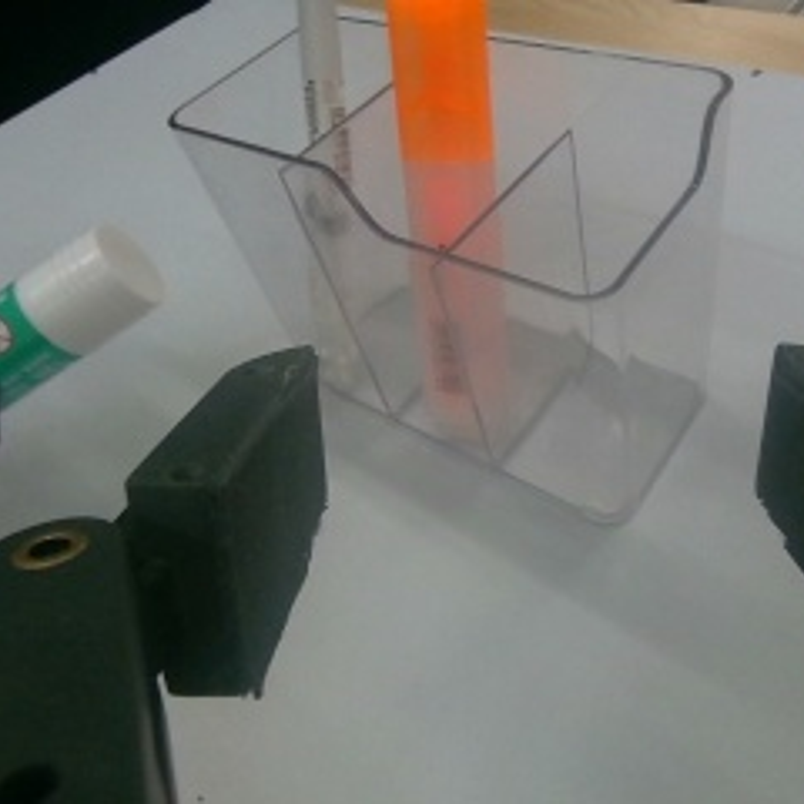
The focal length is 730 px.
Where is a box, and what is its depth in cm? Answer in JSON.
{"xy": [514, 336], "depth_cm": 15.9}
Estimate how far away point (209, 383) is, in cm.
26.8
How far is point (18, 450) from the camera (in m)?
0.261
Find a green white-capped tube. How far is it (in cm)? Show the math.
Location: (55, 313)
Edge pixels: (9, 284), (65, 367)
Span in pixels = √((65 − 9)² + (367 − 284)²) = 100 px
Real span ≈ 2.4 cm
Distance from the camera = focal length × real span ÷ span in pixels = 730 × 2.4 ÷ 100 = 17.5 cm
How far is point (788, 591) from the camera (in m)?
0.184
